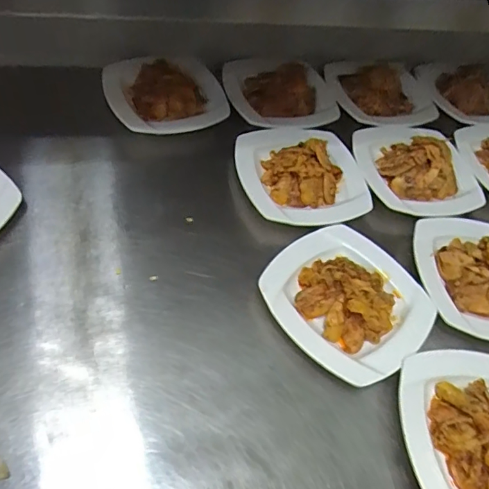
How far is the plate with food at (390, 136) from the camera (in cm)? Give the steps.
Edge pixels: (353, 133), (486, 203)
True size ≈ 23.6 cm
Apparent size = √((486 − 353)² + (203 − 133)²) = 150 px
Focal length ≈ 460 px
Distance from the camera = focal length × true size ÷ apparent size = 460 × 23.6 ÷ 150 = 72.4 cm
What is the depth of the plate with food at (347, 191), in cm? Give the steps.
Edge pixels: (237, 176), (363, 177)
True size ≈ 19.8 cm
Apparent size = √((363 − 237)² + (177 − 176)²) = 126 px
Distance from the camera = focal length × true size ÷ apparent size = 460 × 19.8 ÷ 126 = 72.3 cm
